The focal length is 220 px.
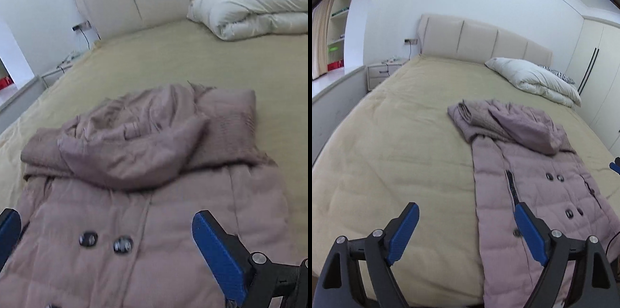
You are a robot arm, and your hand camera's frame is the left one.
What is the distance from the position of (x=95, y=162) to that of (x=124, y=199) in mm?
79

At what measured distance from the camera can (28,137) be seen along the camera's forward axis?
2.162ft

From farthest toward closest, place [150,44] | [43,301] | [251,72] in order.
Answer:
[150,44]
[251,72]
[43,301]

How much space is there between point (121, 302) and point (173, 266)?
78 millimetres

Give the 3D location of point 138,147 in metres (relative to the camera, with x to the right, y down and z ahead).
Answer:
(-0.026, -0.011, 0.356)

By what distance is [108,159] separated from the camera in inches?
13.47

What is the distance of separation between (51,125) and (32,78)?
57.37 inches

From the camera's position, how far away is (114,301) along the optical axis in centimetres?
21.7

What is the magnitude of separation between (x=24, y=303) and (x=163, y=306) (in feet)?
0.647

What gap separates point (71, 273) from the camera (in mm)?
254

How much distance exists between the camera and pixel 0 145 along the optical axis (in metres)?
0.681

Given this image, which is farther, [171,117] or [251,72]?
[251,72]

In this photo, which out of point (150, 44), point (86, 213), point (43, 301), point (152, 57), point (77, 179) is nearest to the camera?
point (43, 301)

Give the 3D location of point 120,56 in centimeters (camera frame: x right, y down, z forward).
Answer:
(-17.8, -57.0, 116.2)

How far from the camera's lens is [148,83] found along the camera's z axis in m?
0.737

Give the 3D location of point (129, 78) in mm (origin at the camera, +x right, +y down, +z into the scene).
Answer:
(-87, -305, 827)

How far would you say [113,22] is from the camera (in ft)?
5.121

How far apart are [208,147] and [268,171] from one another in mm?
112

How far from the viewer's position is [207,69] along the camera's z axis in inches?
27.95

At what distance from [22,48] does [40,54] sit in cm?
23.0

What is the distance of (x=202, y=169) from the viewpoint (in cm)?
35.6

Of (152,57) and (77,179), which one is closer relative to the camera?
(77,179)

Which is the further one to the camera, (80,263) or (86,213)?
(86,213)
